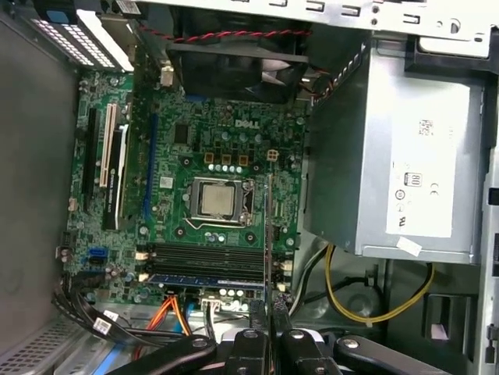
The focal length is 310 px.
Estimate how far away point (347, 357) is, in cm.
9.8
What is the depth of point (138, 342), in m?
0.261
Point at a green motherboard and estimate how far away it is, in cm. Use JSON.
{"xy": [199, 156], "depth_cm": 33.2}
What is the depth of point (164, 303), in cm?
29.8
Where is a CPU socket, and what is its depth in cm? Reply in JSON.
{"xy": [219, 199], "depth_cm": 32.6}
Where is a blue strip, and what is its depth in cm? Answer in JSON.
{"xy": [111, 357], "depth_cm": 25.6}
